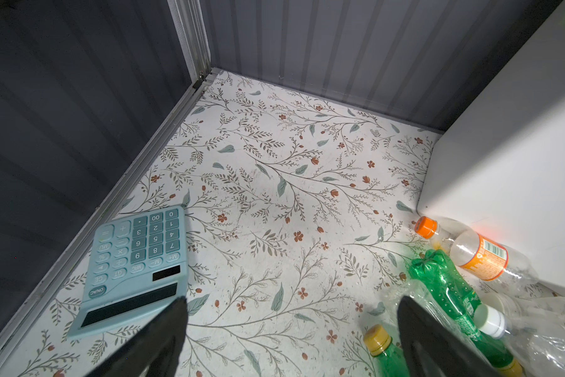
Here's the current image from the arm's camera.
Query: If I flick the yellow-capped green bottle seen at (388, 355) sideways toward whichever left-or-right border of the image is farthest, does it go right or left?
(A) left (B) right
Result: A
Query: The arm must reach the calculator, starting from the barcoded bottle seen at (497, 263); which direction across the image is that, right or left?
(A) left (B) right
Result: A
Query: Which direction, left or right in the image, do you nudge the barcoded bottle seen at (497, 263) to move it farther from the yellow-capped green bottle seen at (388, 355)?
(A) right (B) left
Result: A
